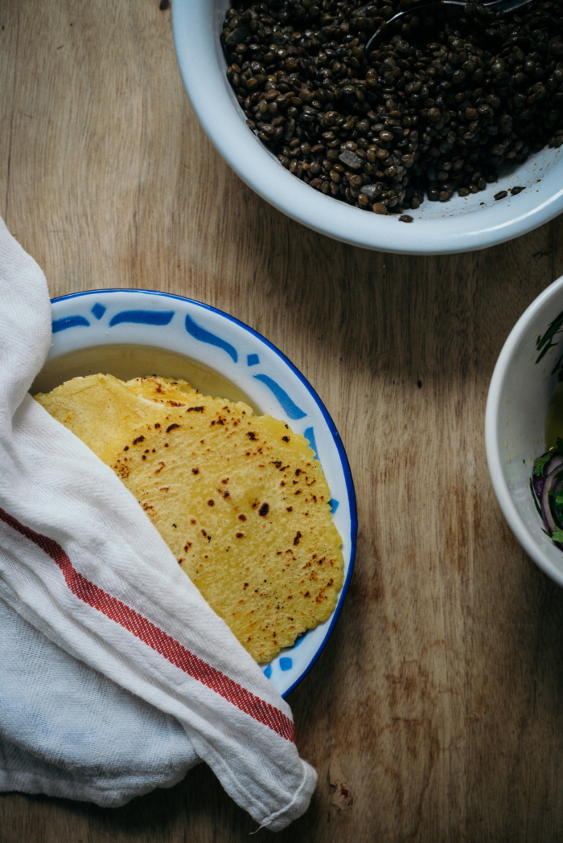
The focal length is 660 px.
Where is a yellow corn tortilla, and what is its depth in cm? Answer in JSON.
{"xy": [220, 498], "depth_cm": 34.2}
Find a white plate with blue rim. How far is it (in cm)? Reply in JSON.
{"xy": [210, 371], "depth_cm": 35.4}
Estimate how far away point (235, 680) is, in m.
0.326
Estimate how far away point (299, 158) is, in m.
0.331
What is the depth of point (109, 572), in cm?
32.5
